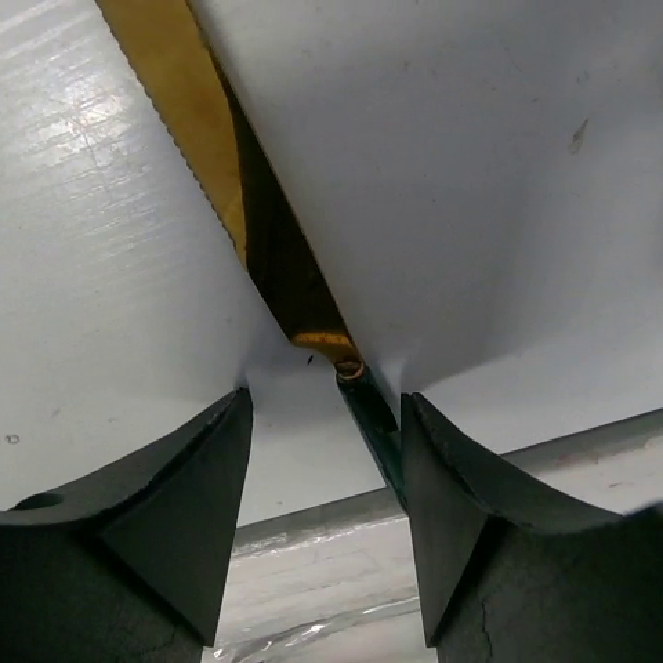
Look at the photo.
1. Cutting the photo along a vertical line between the dark handle and the gold serrated blade, which half, left or right, would the gold serrated blade end up in?
Left.
2. First claim: the dark handle is closer to the camera than the gold serrated blade. Second claim: the gold serrated blade is closer to the camera than the dark handle. Which should be rejected, the first claim or the second claim?
The first claim.
3. To set a sponge in the same half of the image as the gold serrated blade, should the robot put it in the left or right half?
Left.
4. First claim: the gold serrated blade is not nearer the camera than the dark handle. Second claim: the dark handle is not nearer the camera than the gold serrated blade. Which is mistaken, the second claim or the first claim?
The first claim.
